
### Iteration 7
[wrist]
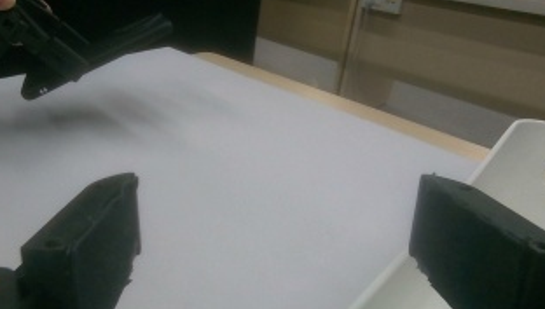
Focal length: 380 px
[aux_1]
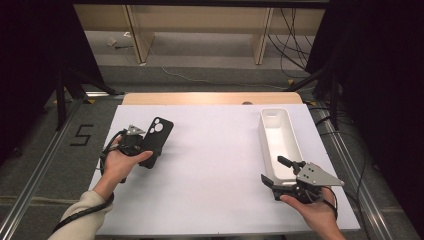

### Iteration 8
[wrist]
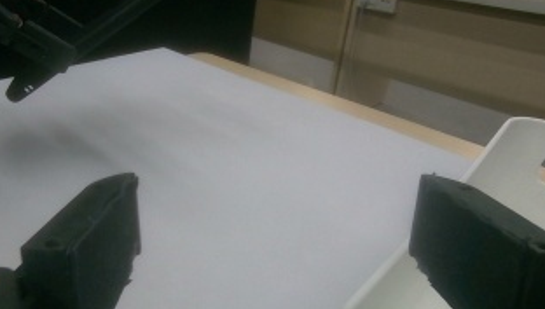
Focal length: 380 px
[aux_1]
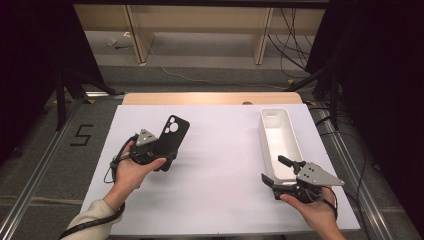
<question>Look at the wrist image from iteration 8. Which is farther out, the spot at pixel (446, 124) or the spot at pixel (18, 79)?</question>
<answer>I'd go with the spot at pixel (446, 124).</answer>
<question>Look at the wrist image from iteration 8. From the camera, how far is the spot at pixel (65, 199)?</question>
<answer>That's 291 millimetres.</answer>
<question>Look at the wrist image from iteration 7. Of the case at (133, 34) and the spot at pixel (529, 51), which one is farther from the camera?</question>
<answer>The spot at pixel (529, 51).</answer>
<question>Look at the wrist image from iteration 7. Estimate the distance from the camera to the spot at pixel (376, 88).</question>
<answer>1811 millimetres or so.</answer>
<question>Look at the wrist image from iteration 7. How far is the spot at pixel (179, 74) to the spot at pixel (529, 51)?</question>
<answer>Close to 1361 millimetres.</answer>
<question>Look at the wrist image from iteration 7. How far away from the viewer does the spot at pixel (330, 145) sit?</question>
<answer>About 421 millimetres.</answer>
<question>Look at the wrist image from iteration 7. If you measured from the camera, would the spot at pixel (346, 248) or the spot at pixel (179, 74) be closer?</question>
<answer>The spot at pixel (346, 248) is closest.</answer>
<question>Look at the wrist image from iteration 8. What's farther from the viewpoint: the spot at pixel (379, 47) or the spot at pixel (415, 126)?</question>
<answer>the spot at pixel (379, 47)</answer>
